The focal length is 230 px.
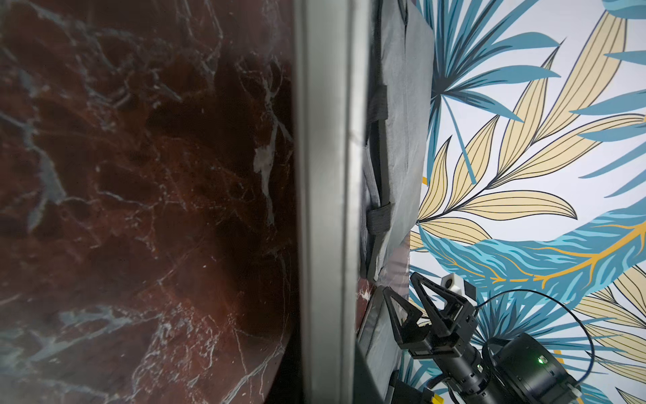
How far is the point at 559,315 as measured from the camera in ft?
1.996

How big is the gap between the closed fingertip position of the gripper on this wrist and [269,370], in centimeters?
18.6

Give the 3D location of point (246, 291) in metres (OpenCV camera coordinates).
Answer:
(-0.065, 0.071, 0.192)

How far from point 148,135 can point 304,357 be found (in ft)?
0.429

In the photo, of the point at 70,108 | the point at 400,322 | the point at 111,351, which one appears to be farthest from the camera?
the point at 400,322

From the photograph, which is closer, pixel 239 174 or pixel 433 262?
pixel 239 174

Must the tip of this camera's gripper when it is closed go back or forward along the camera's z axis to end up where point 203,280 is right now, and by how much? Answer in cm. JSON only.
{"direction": "forward", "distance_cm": 6.4}

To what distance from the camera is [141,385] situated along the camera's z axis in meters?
0.136

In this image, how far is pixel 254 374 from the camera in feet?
0.707

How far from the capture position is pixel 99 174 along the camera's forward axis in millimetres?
108

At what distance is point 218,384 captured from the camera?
0.182 meters

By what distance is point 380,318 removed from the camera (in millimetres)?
434

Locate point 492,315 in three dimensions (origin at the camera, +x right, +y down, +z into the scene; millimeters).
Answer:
(543, 341, 718)

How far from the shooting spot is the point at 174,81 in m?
0.127

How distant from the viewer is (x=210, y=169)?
0.497 ft

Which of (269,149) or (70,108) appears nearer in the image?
(70,108)

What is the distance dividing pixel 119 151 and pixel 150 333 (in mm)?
101

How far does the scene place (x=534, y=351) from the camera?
0.296 m

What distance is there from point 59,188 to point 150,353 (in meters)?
0.101

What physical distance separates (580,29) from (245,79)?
555mm

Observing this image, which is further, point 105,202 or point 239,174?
point 239,174

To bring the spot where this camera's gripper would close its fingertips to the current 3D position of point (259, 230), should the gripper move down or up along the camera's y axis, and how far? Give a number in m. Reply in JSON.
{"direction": "up", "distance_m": 0.027}

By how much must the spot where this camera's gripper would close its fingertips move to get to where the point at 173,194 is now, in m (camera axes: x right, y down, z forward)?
(-0.089, -0.055, 0.040)

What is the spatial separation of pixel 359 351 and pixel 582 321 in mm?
872

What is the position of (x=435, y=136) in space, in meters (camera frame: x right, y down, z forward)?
(0.281, -0.150, 0.559)

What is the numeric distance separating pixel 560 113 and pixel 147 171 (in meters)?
0.642

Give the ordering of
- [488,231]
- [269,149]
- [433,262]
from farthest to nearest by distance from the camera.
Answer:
[433,262]
[488,231]
[269,149]
